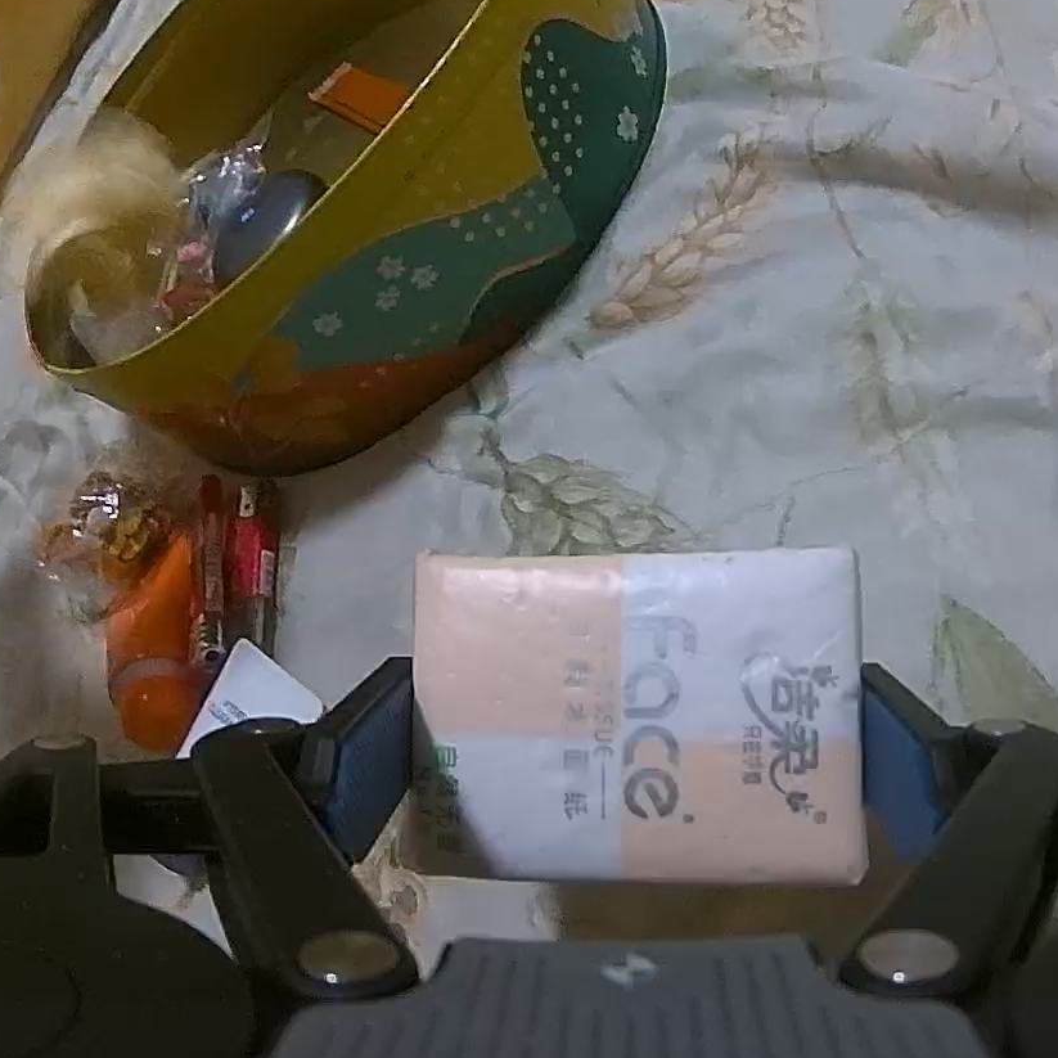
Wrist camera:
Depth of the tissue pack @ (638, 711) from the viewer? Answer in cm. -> 12.7
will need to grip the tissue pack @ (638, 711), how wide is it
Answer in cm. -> 6.1
